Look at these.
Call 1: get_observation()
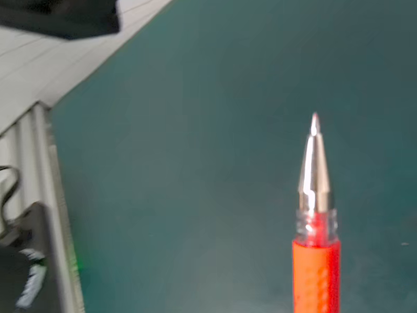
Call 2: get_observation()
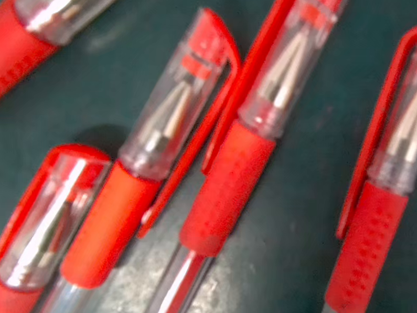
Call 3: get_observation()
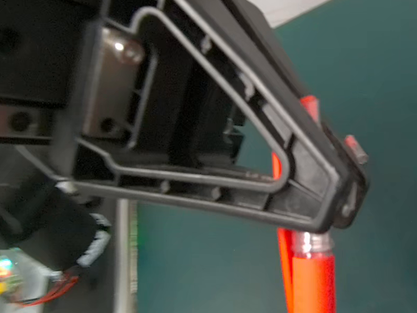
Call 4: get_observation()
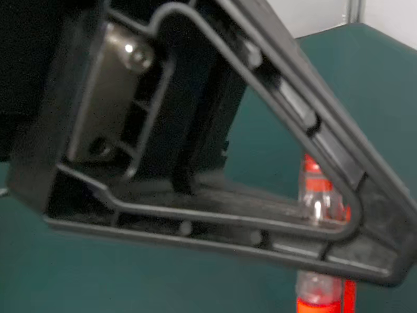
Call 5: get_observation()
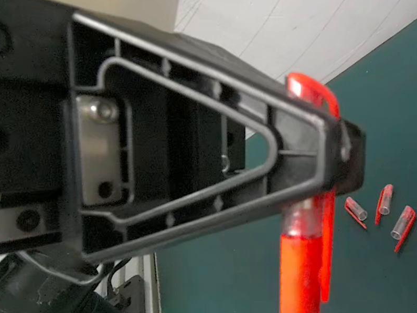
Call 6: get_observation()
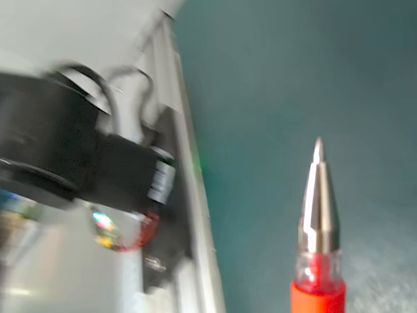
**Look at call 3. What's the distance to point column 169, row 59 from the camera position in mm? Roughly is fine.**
119 mm.

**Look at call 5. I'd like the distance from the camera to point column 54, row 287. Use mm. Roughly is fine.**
343 mm.

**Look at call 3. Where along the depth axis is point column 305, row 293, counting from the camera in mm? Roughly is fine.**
80 mm.

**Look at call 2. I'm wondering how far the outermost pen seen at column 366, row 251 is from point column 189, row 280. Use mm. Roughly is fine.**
44 mm.

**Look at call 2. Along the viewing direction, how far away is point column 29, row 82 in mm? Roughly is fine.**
101 mm.

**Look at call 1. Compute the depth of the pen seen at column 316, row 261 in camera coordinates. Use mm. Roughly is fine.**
73 mm.

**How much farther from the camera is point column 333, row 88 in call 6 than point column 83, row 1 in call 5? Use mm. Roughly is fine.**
108 mm.

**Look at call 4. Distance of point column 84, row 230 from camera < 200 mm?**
Yes.

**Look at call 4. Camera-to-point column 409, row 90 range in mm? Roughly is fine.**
546 mm.

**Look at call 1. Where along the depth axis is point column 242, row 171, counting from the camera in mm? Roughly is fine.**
315 mm.

